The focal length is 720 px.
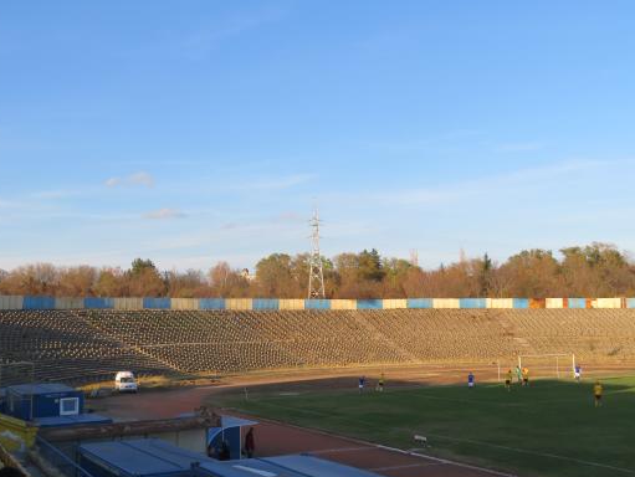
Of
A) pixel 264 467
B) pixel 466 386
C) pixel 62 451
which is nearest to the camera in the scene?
pixel 264 467

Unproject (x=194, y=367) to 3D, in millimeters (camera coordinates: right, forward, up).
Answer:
(-11871, 69978, -12413)

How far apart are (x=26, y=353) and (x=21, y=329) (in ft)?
19.7

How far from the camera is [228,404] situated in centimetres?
4880

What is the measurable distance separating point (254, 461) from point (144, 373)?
54680 millimetres

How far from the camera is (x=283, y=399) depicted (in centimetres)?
5100

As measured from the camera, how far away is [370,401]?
48.6m

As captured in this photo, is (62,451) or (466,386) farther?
(466,386)

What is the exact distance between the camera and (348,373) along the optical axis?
233 feet

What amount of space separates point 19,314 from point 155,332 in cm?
1379

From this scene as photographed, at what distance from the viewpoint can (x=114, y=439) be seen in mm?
22283

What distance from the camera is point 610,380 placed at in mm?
60596

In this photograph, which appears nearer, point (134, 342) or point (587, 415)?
point (587, 415)

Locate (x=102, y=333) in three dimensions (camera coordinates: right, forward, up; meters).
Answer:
(-21.69, 73.09, -9.59)

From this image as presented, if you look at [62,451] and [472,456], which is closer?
[62,451]

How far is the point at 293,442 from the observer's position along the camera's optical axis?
34050 millimetres

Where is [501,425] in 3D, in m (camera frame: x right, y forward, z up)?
(9.47, 37.44, -9.63)

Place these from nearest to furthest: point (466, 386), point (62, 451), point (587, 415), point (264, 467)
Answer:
point (264, 467) → point (62, 451) → point (587, 415) → point (466, 386)

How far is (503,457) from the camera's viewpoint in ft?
95.7

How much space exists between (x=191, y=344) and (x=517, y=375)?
33.4 meters

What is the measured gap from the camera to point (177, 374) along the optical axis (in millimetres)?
66975

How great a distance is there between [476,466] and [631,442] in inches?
347

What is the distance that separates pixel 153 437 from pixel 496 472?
40.6 ft
